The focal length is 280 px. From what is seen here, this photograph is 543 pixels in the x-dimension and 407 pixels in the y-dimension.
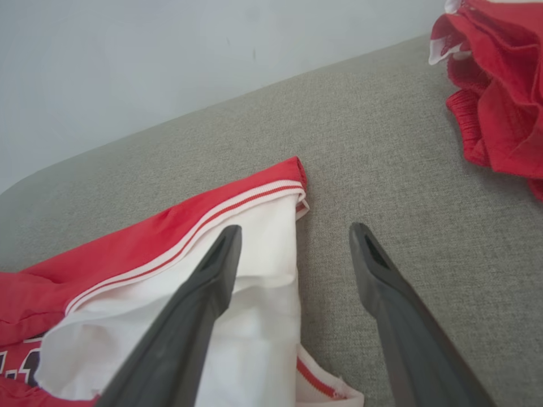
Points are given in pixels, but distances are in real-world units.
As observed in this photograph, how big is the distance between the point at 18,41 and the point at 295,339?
72.1 centimetres

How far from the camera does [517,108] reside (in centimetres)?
11.6

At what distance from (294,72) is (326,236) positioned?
0.426 meters

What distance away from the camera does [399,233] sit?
0.148 meters

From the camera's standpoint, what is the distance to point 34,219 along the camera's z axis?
0.347 metres

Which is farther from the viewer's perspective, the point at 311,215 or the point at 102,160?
the point at 102,160

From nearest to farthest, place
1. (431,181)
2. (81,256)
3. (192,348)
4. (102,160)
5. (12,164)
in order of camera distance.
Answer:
(192,348)
(431,181)
(81,256)
(102,160)
(12,164)

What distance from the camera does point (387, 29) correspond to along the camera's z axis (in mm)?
424

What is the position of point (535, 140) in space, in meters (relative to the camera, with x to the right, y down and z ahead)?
(0.108, -0.026, 0.101)

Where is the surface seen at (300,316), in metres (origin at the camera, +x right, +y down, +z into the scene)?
(0.015, 0.059, 0.146)

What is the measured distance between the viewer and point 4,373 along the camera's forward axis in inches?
8.45

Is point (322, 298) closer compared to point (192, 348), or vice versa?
point (192, 348)

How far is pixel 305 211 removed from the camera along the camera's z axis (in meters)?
0.180

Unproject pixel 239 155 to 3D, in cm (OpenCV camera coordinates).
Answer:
(-2.8, -4.3, 25.2)

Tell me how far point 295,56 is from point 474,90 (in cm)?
38.9

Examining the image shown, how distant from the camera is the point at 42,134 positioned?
2.314ft

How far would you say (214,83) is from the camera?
54.6cm

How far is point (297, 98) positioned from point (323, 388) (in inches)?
9.64

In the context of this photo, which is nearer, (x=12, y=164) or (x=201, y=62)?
(x=201, y=62)

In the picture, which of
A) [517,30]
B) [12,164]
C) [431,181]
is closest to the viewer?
[517,30]

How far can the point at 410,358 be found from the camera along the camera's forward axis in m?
0.060

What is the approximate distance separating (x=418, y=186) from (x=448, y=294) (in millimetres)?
65

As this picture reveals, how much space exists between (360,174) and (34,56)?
679 millimetres
